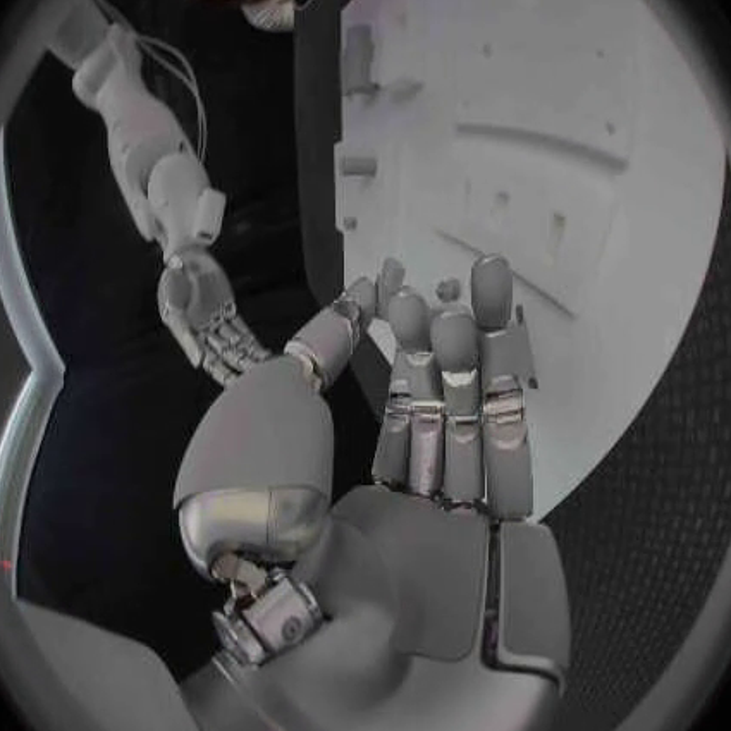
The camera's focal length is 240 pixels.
Is the gap between the camera and the spot at (380,174) smaller than 10 centimetres? no
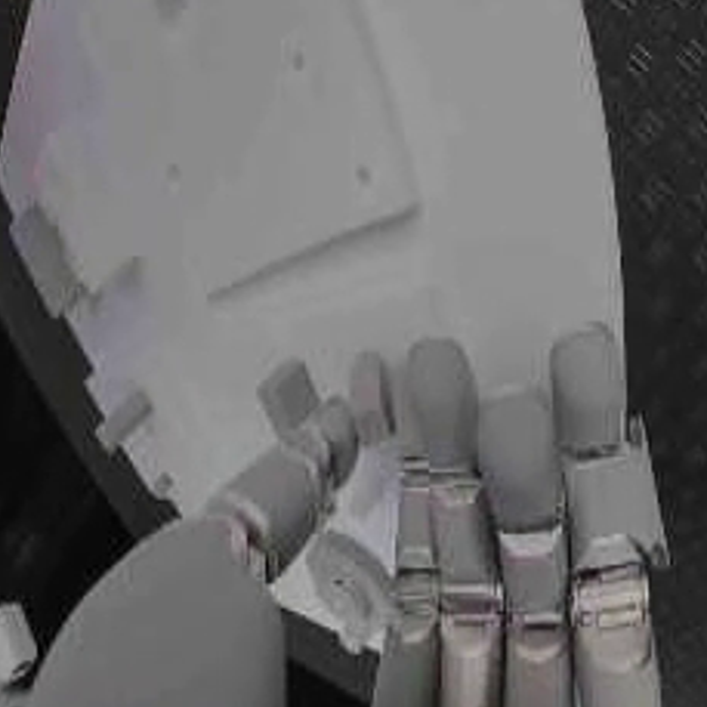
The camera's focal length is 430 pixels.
Is the gap between the camera and the spot at (591,174) smaller than 20 centimetres? yes
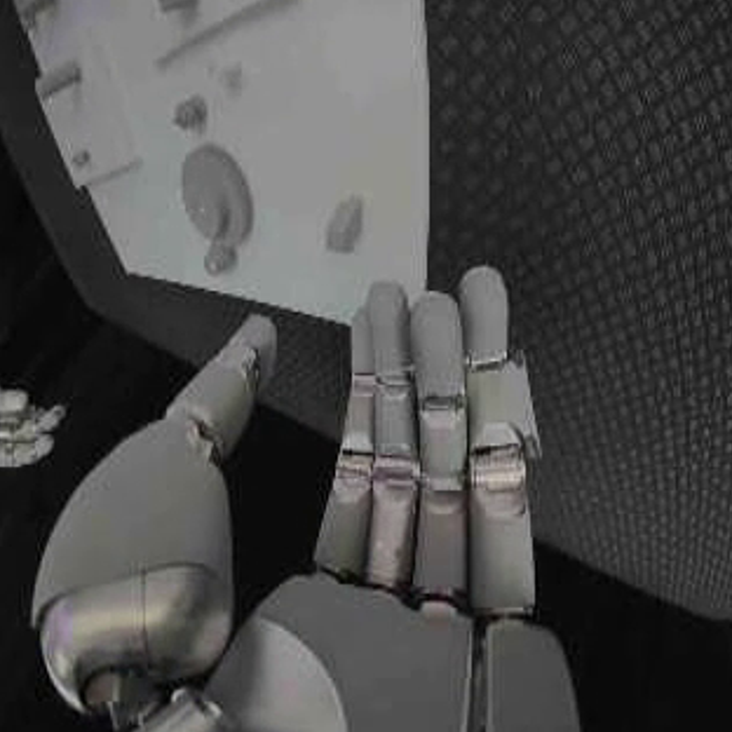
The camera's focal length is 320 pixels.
Is the gap between the camera and the spot at (322,141) smaller than 6 centimetres? no
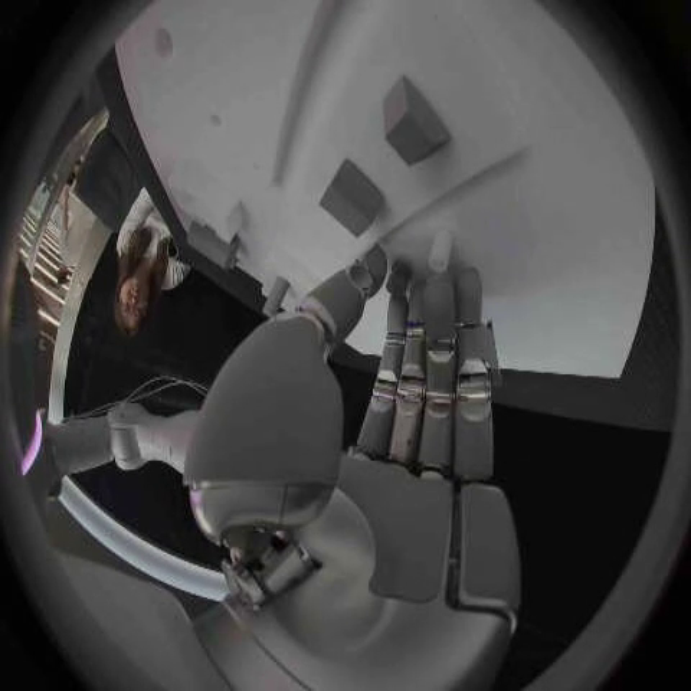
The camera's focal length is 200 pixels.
Is the gap between the camera and the spot at (212,241) smaller than 10 centimetres? no
